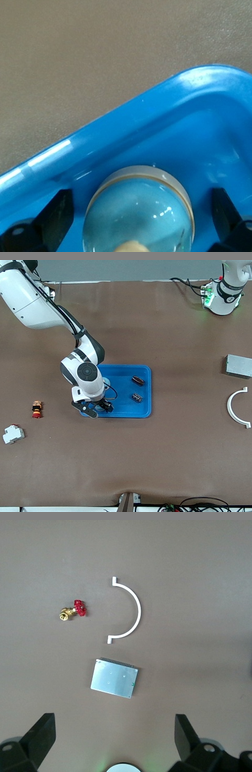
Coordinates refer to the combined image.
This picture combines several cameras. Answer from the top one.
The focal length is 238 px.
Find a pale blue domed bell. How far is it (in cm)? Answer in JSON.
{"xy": [145, 197], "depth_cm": 11.6}
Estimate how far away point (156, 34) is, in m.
0.145
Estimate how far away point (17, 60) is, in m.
0.148
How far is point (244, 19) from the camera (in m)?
0.143
